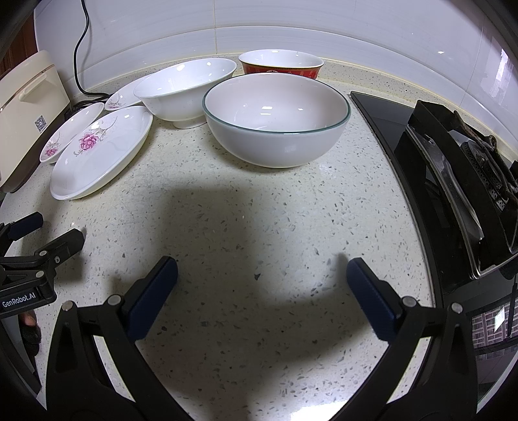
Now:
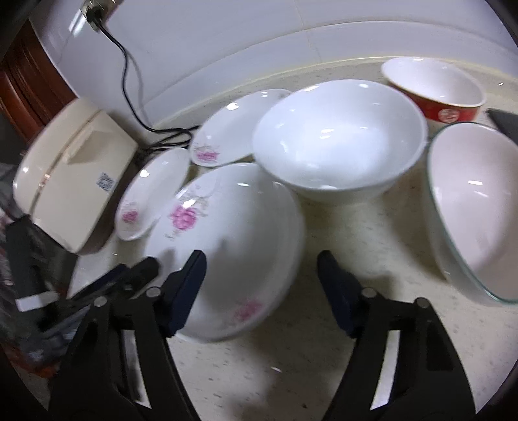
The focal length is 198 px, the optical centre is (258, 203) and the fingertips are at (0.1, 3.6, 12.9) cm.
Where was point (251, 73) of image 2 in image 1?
[165, 56]
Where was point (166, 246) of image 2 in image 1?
[71, 161]
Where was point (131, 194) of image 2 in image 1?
[56, 135]
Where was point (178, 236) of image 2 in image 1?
[81, 154]
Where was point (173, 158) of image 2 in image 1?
[93, 109]
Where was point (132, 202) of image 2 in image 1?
[55, 142]
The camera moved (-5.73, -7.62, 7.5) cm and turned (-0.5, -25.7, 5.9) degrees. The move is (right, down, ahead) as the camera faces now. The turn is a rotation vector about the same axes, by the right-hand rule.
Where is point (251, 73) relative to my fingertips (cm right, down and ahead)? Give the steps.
Match in image 1: (165, 56)
Lens distortion: too large to triangulate
Depth ≈ 23.0 cm
Right of the camera ≈ -1.0 cm
Down from the camera ≈ -17.8 cm
From the fingertips = (right, down, depth) - fingertips = (-1.0, -17.8, 23.0) - (0.1, 3.6, 12.9) = (-1.1, -21.4, 10.1) cm
Between the fingers? no
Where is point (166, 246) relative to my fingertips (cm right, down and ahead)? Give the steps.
Match in image 1: (71, 161)
Lens distortion: too large to triangulate
Depth ≈ 16.2 cm
Right of the camera ≈ -8.3 cm
Down from the camera ≈ 3.9 cm
From the fingertips = (right, down, depth) - fingertips = (-8.3, 3.9, 16.2) - (0.1, 3.6, 12.9) = (-8.4, 0.3, 3.3) cm
Between the fingers? no
